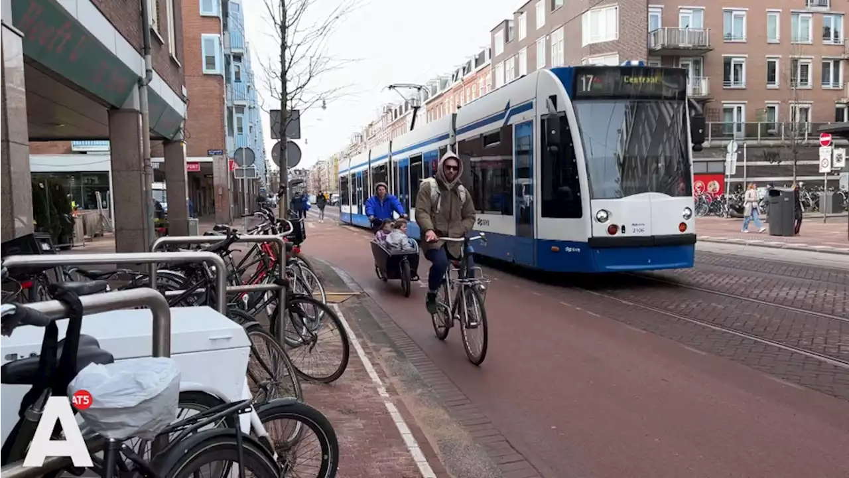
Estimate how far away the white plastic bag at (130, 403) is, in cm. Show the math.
Opposite edges: (67, 391), (179, 391)
True span ≈ 32.0 cm
Span in pixels = 179 - 67 = 112 px
Focal length ≈ 670 px
Distance = focal length · true span / span in pixels = 670 · 32.0 / 112 = 191.4 cm
